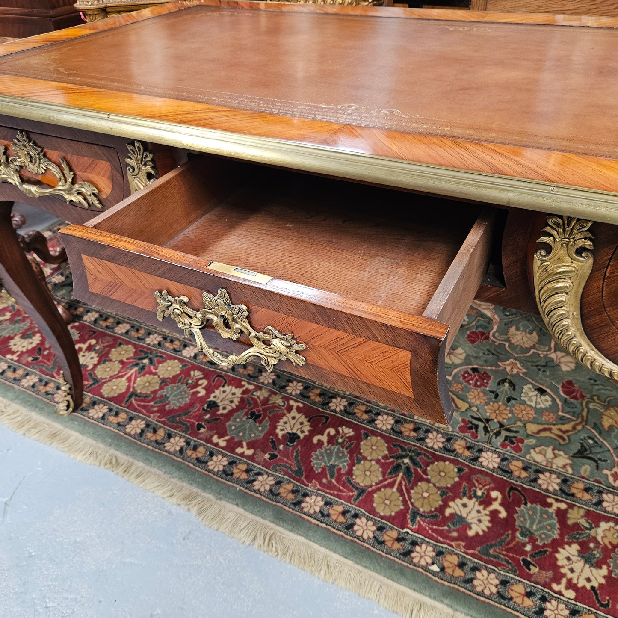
What is the real-world size of the drawer front panel located at [285, 316] at its longest? 17.7in.
Measure the open drawer for me, longest side. 20.9in.
Work out whether the open drawer or the drawer front panel located at [285, 316] is the more distant one. The open drawer.
how far is the open drawer located at [294, 273] from the drawer front panel located at [285, 316] in real life 7.5in.
